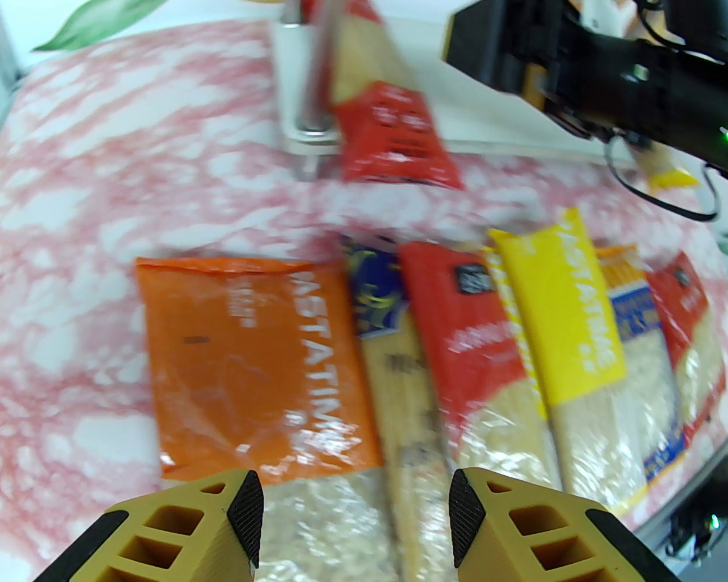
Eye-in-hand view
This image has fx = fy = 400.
From the lens, the orange bag seen at (236,353) is about 0.222 meters away.
From the lens, the dark blue spaghetti pack seen at (394,366) is about 0.241 meters away.
From the lens, the point at (159,523) is about 0.061 meters away.
From the lens, the point at (649,264) is about 0.407 meters away.
From the lens, the point at (287,474) is about 0.211 meters away.
From the lens, the point at (101,10) is about 0.329 meters away.
